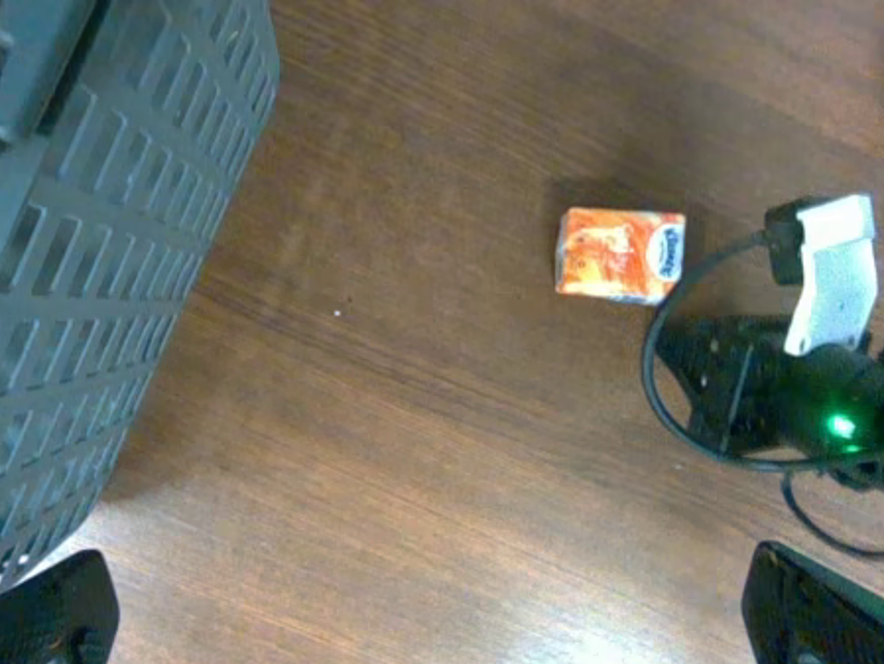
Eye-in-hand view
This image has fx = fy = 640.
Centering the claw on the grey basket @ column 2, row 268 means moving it 124mm to the left and 15mm up.
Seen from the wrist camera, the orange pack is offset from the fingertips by 114mm to the right.
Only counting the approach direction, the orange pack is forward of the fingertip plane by 313mm.
